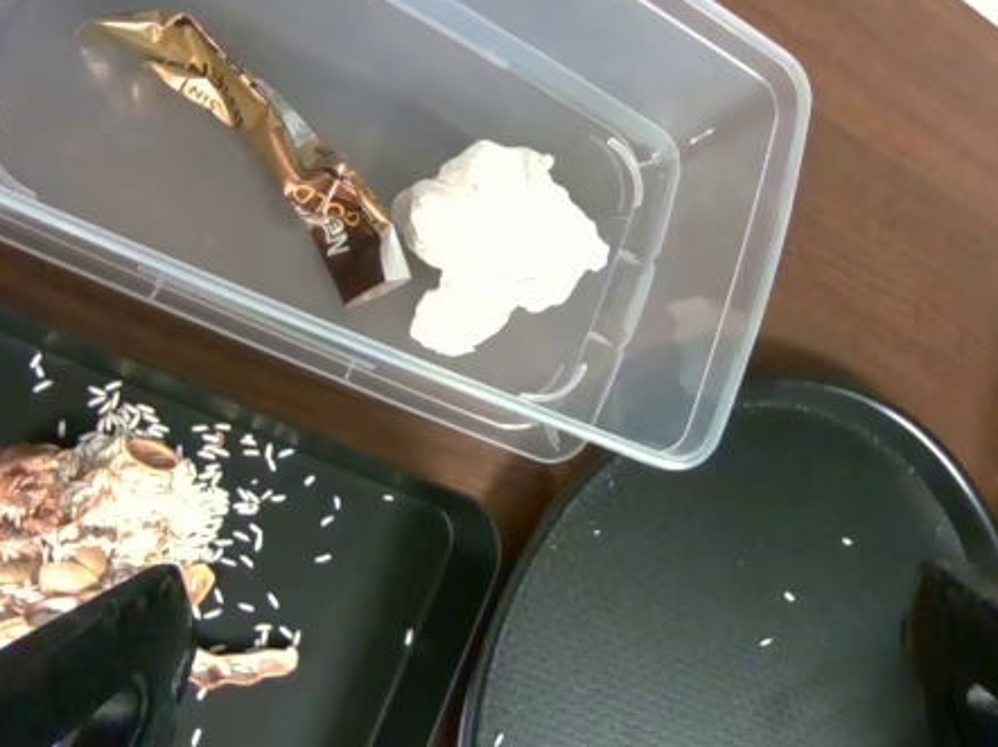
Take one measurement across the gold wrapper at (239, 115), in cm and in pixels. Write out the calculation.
Real span ≈ 13.9 cm
Opposite edges: (145, 12), (395, 286)
Span in the image = √((395 - 145)² + (286 - 12)²) = 371 px
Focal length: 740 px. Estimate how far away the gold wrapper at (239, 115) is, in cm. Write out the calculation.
Distance = focal length · real span / span in the image = 740 · 13.9 / 371 = 27.7 cm
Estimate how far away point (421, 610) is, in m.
0.333
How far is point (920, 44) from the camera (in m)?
0.504
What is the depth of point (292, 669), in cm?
30.7
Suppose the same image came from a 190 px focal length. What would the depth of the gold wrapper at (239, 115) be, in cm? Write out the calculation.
Distance = focal length · real span / span in the image = 190 · 13.9 / 371 = 7.1 cm
